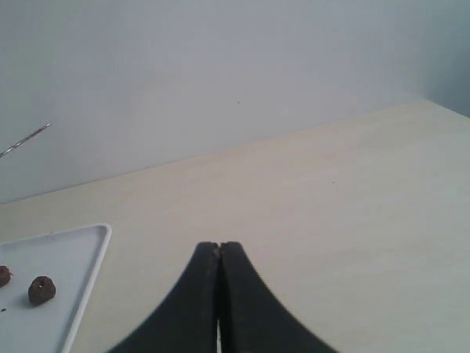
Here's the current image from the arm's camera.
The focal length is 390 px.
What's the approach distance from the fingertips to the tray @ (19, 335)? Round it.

about 21 cm

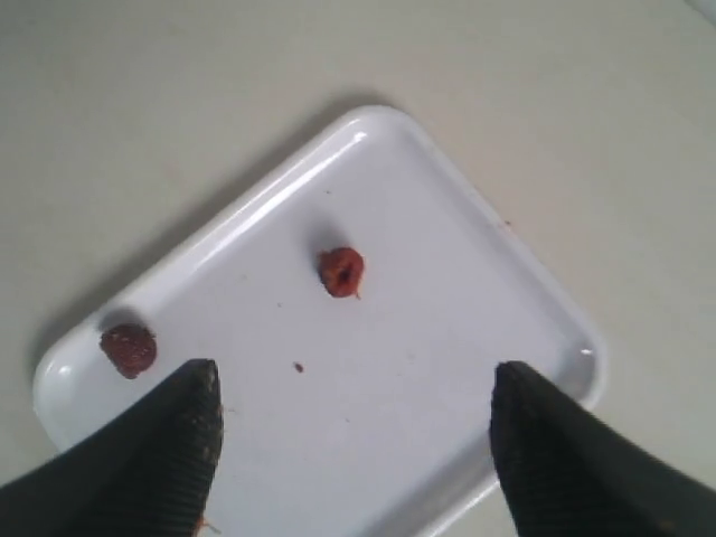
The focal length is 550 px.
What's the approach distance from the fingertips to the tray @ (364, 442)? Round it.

about 13 cm

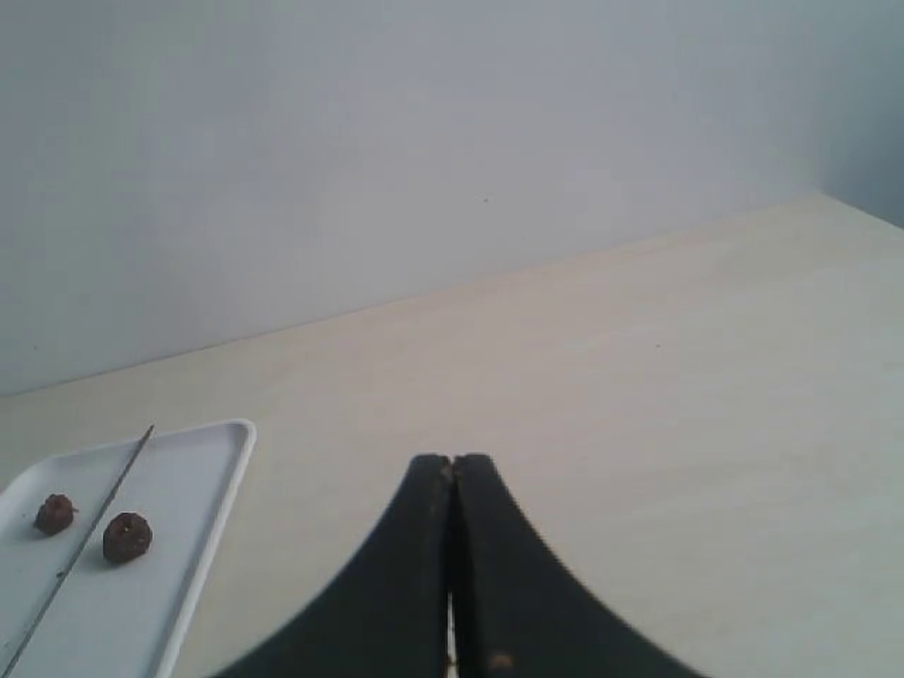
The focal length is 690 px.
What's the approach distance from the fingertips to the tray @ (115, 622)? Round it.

about 21 cm

